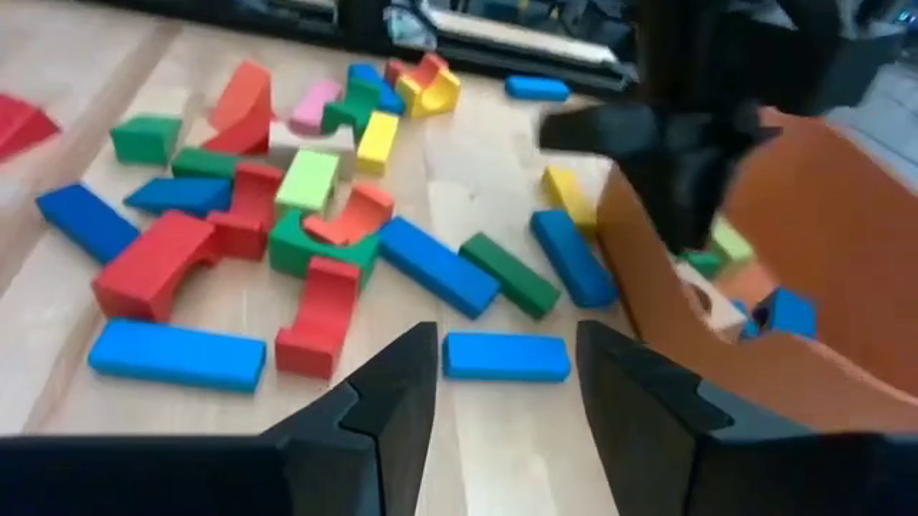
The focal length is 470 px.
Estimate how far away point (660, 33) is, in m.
0.226
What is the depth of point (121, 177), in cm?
30.5
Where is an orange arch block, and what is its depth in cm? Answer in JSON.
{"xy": [365, 215], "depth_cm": 30.9}
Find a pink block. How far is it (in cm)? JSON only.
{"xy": [323, 93], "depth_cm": 40.8}
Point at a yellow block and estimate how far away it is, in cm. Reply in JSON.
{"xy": [377, 141], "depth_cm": 37.7}
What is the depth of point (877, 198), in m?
0.332
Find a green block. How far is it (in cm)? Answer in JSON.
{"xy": [534, 294], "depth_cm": 30.7}
